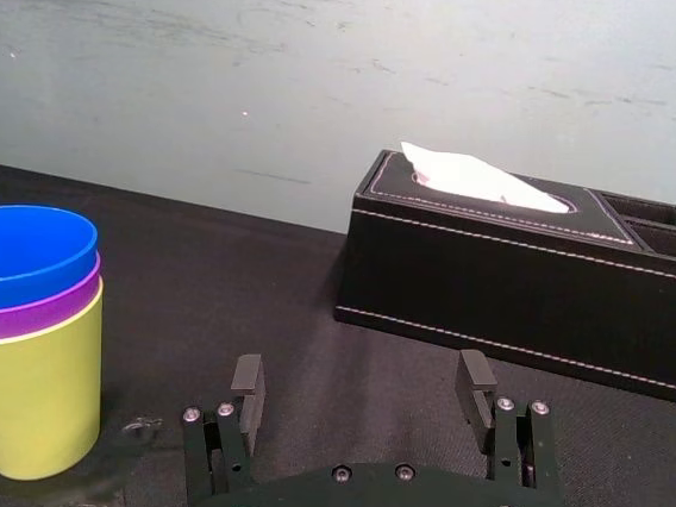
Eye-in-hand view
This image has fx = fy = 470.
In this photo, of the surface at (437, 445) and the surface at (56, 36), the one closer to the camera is the surface at (437, 445).
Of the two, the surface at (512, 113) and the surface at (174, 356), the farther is the surface at (512, 113).
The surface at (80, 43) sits twenty-eight inches from the camera.
